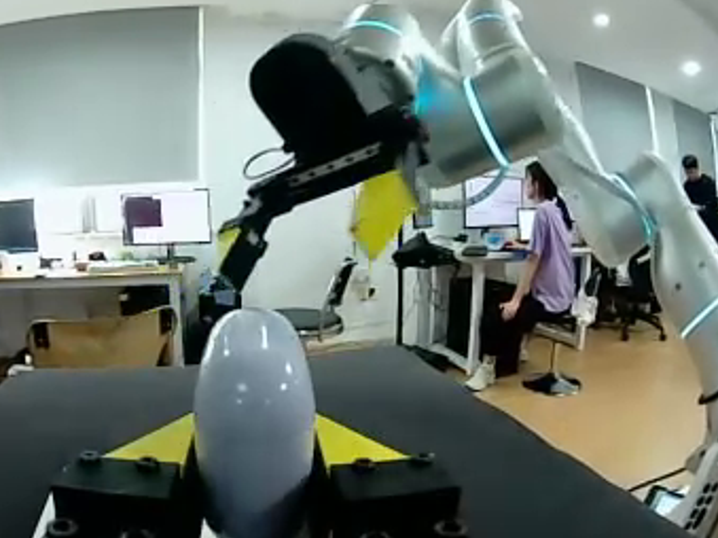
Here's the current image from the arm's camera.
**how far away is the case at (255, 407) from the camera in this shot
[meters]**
0.08

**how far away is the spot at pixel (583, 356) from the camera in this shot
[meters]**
2.75

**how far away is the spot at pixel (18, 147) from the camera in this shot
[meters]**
2.22

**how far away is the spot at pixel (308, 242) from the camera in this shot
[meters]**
2.99

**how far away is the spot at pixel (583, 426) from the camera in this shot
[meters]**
1.82

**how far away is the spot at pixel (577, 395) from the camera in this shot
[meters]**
2.17

